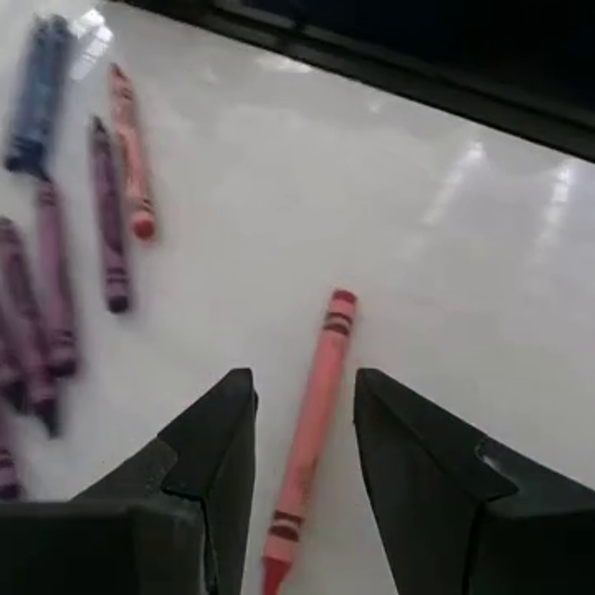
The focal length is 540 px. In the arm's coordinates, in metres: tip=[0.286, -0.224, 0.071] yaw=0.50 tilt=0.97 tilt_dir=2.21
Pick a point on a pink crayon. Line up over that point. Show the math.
Pink crayon: at (123, 96)
Going straight down, the gripper lands at: (326, 473)
Error right in the image: about -0.078 m
Error up in the image: about 0.169 m
Image right, in the arm's axes = (cos(yaw), sin(yaw)) = (cos(0.50), sin(0.50)) = (0.878, 0.479)
Image up, in the arm's axes = (-sin(yaw), cos(yaw)) = (-0.479, 0.878)
Move = error right * image right + error up * image up = -0.078 * (0.878, 0.479) + 0.169 * (-0.479, 0.878) = (-0.149, 0.111) m
Goal = tip + move = (0.286, -0.224) + (-0.149, 0.111) = (0.137, -0.113) m
Length of the move = sqrt((-0.149)^2 + 0.111^2) = 0.186 m
Lined up before the move (within 0.02 m)? 0.186 >= 0.02, so no
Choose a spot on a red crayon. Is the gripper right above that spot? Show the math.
Red crayon: at (333, 347)
Going straight down, the gripper lands at: (326, 473)
Error right in the image: about 0.005 m
Error up in the image: about 0.036 m
Image right, in the arm's axes = (cos(yaw), sin(yaw)) = (cos(0.50), sin(0.50)) = (0.878, 0.479)
Image up, in the arm's axes = (-sin(yaw), cos(yaw)) = (-0.479, 0.878)
Move = error right * image right + error up * image up = 0.005 * (0.878, 0.479) + 0.036 * (-0.479, 0.878) = (-0.013, 0.034) m
Goal = tip + move = (0.286, -0.224) + (-0.013, 0.034) = (0.273, -0.190) m
Length of the move = sqrt((-0.013)^2 + 0.034^2) = 0.036 m
Lined up (within 0.02 m)? 0.036 >= 0.02, so no
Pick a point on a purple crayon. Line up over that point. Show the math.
Purple crayon: at (104, 176)
Going straight down, the gripper lands at: (326, 473)
Error right in the image: about -0.081 m
Error up in the image: about 0.122 m
Image right, in the arm's axes = (cos(yaw), sin(yaw)) = (cos(0.50), sin(0.50)) = (0.878, 0.479)
Image up, in the arm's axes = (-sin(yaw), cos(yaw)) = (-0.479, 0.878)
Move = error right * image right + error up * image up = -0.081 * (0.878, 0.479) + 0.122 * (-0.479, 0.878) = (-0.130, 0.068) m
Goal = tip + move = (0.286, -0.224) + (-0.130, 0.068) = (0.156, -0.156) m
Length of the move = sqrt((-0.130)^2 + 0.068^2) = 0.147 m
Lined up before the move (within 0.02 m)? 0.147 >= 0.02, so no
